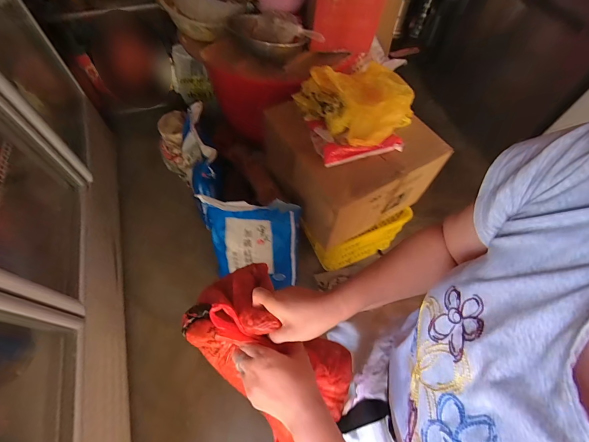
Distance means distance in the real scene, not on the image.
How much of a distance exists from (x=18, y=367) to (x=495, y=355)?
121.1cm

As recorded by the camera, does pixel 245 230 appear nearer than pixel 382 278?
No

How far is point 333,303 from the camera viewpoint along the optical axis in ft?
1.232

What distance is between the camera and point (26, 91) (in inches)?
59.64

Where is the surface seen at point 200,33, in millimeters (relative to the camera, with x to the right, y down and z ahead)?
(-384, -763, 1171)

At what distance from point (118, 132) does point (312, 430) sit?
213.8 cm

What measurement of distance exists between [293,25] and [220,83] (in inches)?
17.07

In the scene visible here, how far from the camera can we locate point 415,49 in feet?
7.058

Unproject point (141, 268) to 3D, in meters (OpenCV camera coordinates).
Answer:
(-0.786, 0.242, 1.473)

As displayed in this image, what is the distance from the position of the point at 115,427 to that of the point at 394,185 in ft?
4.228

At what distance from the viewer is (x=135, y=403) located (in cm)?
114.9

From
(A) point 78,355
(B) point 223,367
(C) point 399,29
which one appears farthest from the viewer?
(C) point 399,29

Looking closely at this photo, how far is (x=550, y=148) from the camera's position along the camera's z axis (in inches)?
9.41

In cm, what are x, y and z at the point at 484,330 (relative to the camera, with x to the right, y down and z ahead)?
(15.4, 8.9, 23.2)

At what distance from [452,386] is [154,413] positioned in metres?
1.289

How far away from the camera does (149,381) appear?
1.218 metres

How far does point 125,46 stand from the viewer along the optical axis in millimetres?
1612

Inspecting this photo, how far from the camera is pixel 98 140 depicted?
1621 millimetres

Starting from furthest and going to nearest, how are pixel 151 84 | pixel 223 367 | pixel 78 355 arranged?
pixel 151 84 > pixel 78 355 > pixel 223 367

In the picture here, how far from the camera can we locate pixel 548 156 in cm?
23.9

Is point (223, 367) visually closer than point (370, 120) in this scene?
Yes

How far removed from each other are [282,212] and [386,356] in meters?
0.727

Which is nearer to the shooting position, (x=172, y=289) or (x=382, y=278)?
(x=382, y=278)
